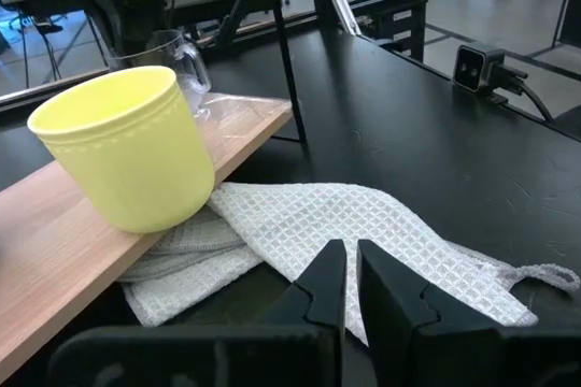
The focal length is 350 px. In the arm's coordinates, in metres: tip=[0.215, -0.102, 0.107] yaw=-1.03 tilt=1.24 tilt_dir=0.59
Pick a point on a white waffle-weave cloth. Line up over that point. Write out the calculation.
White waffle-weave cloth: pixel (343, 211)
Going straight down, the gripper lands: below the picture
Error right in the picture ≈ -0.006 m
Error up in the picture ≈ 0.128 m
Picture right, in the arm's axes = (cos(yaw), sin(yaw)) = (cos(-1.03), sin(-1.03)) = (0.515, -0.857)
Picture up, in the arm's axes = (-sin(yaw), cos(yaw)) = (0.857, 0.515)
Move = error right × picture right + error up × picture up = -0.006 × (0.515, -0.857) + 0.128 × (0.857, 0.515) = (0.107, 0.071) m
Goal = tip + move = (0.215, -0.102) + (0.107, 0.071) = (0.322, -0.031) m
Distance to move = √(0.107² + 0.071²) = 0.128 m
Lined up to begin with (within 0.02 m)? 0.128 ≥ 0.02, so no
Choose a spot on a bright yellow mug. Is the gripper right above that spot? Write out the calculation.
Bright yellow mug: pixel (128, 145)
Going straight down, the gripper lands: below the picture
Error right in the picture ≈ -0.124 m
Error up in the picture ≈ 0.104 m
Picture right, in the arm's axes = (cos(yaw), sin(yaw)) = (cos(-1.03), sin(-1.03)) = (0.515, -0.857)
Picture up, in the arm's axes = (-sin(yaw), cos(yaw)) = (0.857, 0.515)
Move = error right × picture right + error up × picture up = -0.124 × (0.515, -0.857) + 0.104 × (0.857, 0.515) = (0.025, 0.160) m
Goal = tip + move = (0.215, -0.102) + (0.025, 0.160) = (0.240, 0.058) m
Distance to move = √(0.025² + 0.160²) = 0.162 m
Lined up (within 0.02 m)? 0.162 ≥ 0.02, so no
